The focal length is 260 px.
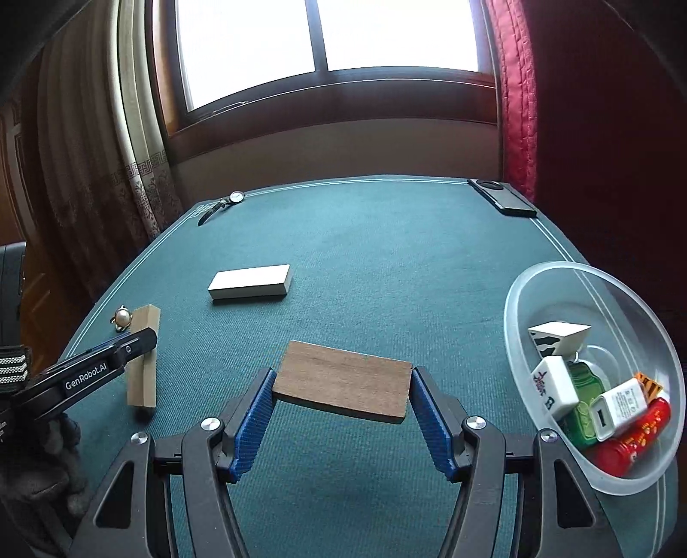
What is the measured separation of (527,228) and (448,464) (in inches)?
15.34

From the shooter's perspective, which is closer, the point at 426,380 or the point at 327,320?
the point at 426,380

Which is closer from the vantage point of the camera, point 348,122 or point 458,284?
point 458,284

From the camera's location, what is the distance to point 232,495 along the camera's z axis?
4.86 inches

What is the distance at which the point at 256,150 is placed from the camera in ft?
2.144

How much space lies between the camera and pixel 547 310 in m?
0.202

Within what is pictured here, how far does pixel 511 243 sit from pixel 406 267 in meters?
0.161

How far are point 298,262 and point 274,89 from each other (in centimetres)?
69.1

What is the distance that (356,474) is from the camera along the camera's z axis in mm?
133

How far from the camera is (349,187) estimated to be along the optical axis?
0.476m

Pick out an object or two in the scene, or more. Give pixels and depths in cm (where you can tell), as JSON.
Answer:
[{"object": "dark phone", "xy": [503, 197], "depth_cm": 38.6}, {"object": "clear plastic bowl", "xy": [537, 279]}, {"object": "flat dark wooden block", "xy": [344, 382], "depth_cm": 11.1}]

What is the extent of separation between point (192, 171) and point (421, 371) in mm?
937

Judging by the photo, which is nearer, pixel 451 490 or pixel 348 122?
pixel 451 490

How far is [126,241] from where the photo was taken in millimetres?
715

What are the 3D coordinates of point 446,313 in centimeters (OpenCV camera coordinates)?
(8.8, 1.0, 21.7)

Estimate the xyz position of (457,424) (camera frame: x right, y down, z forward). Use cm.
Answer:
(3.6, 3.9, 7.3)

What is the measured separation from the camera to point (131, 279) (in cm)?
35.1

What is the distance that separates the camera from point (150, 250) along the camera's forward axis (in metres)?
0.428
